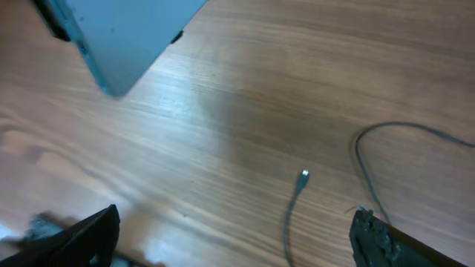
Checking alignment with the limp charger at <295, 199>: does the arm go left or right?
(1) left (2) right
-> 2
Report the distance the limp charger at <295, 199> lies ahead of the fingertips along the gripper's heading.
(1) 43 cm (2) 25 cm
-> 2
